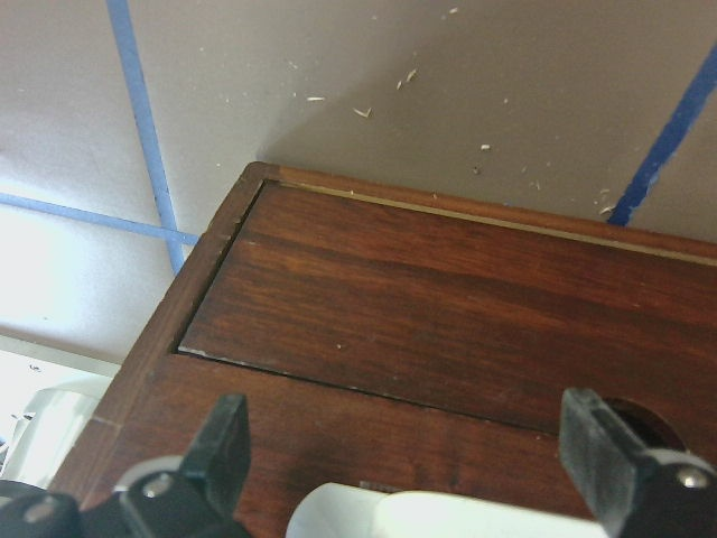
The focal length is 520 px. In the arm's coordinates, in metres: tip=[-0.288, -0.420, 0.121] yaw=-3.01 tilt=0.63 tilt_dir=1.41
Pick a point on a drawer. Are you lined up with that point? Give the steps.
Drawer: at (448, 325)
Where the gripper would land if lowered vertically: (449, 161)
Gap right in the picture ~ 0.010 m
Gap up in the picture ~ -0.021 m
Picture right, in the arm's axes = (cos(yaw), sin(yaw)) = (cos(-3.01), sin(-3.01)) = (-0.991, -0.131)
Picture up, in the arm's axes = (-sin(yaw), cos(yaw)) = (0.131, -0.991)
Move = gap right * picture right + gap up * picture up = 0.010 * (-0.991, -0.131) + (-0.021) * (0.131, -0.991) = (-0.013, 0.020) m
Goal = tip + move = (-0.288, -0.420) + (-0.013, 0.020) = (-0.301, -0.400) m
Length of the move = sqrt((-0.013)**2 + 0.020**2) = 0.024 m
Lined up (within 0.02 m)? 0.024 >= 0.02, so no
